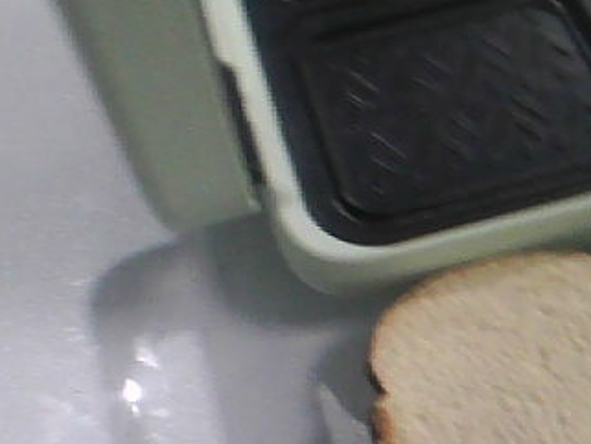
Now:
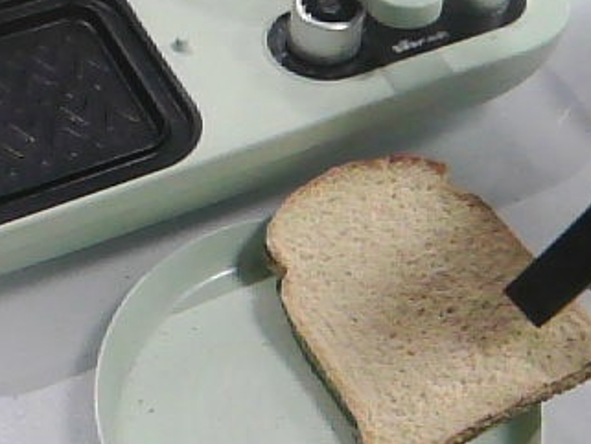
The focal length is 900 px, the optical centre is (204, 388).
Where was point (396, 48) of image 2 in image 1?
out of view
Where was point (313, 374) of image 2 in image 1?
out of view
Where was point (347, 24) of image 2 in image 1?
out of view
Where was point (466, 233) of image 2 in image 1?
out of view
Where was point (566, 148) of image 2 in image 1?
out of view
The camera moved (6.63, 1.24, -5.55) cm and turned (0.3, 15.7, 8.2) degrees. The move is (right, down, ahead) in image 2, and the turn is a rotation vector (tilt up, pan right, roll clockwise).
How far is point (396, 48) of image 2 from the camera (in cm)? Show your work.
Same point in image 1: out of view, so can't triangulate
Depth ≈ 41.8 cm
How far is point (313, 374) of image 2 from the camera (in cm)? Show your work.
Same point in image 1: out of view, so can't triangulate
Depth ≈ 40.0 cm
